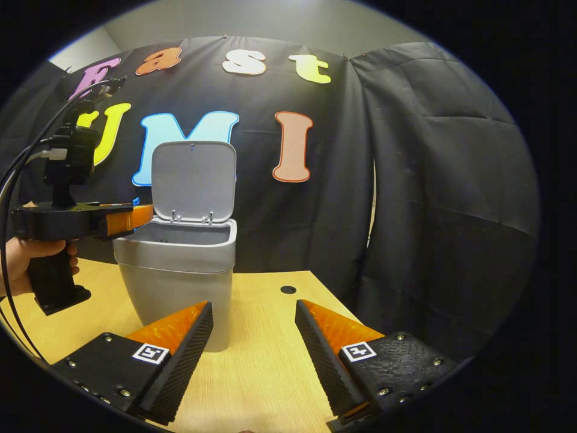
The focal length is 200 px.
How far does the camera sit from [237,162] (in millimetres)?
603

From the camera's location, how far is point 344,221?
798 mm

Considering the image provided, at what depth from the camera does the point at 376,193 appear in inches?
29.66

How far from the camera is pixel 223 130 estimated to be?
56.0 centimetres

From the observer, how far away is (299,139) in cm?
67.7

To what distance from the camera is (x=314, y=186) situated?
30.01 inches

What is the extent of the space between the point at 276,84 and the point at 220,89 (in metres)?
0.23

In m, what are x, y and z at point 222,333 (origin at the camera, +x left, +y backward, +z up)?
(0.110, -0.271, -0.244)

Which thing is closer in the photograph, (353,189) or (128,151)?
(128,151)

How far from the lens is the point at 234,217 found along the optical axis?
25.55 inches

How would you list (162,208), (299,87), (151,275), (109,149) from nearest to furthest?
(151,275) < (162,208) < (109,149) < (299,87)

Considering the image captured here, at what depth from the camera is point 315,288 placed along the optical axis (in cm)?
63.6

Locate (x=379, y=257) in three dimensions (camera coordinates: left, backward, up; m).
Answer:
(-0.396, -0.734, -0.191)

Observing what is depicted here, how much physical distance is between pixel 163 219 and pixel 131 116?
1.705 feet

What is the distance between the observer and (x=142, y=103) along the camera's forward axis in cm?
43.5

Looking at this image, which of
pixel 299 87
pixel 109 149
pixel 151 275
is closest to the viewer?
pixel 151 275

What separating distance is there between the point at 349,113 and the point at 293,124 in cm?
30.1

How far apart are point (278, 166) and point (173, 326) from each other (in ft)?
2.15

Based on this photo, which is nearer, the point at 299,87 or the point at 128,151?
the point at 128,151

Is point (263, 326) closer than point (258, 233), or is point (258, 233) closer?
point (263, 326)

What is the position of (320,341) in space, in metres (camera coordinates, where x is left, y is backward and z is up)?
(-0.022, -0.083, -0.077)

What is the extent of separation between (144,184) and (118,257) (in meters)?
0.42

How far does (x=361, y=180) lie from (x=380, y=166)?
11.3 centimetres
